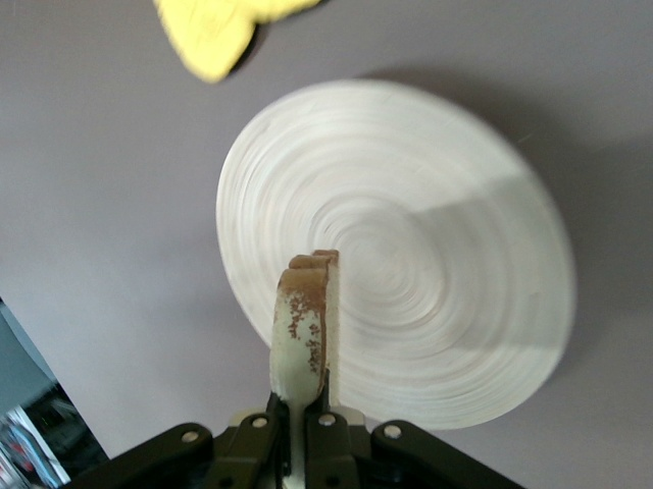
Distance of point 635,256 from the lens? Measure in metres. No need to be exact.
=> approx. 0.25 metres
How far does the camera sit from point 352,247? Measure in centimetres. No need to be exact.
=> approx. 34 centimetres
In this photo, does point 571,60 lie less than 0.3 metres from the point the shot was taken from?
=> yes
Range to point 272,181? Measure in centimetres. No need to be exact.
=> approx. 34 centimetres
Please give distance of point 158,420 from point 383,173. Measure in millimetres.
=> approx. 772 millimetres
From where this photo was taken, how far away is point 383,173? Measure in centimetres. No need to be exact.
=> approx. 29 centimetres
